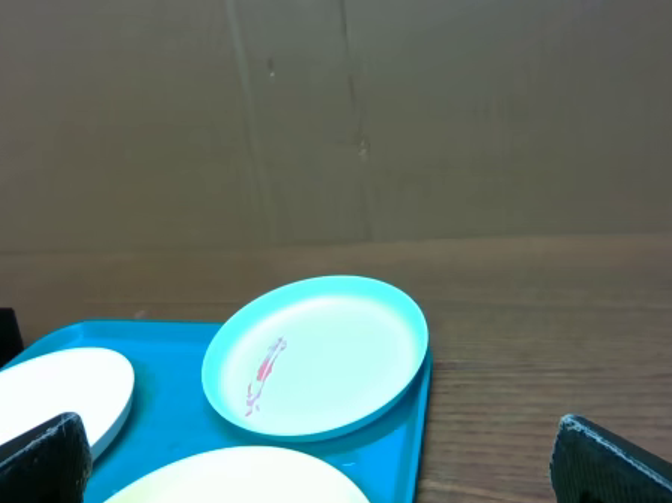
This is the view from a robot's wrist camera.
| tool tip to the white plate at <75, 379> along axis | 11 in |
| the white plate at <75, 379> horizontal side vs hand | left |
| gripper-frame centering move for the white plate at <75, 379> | 9 in to the left and 8 in down |
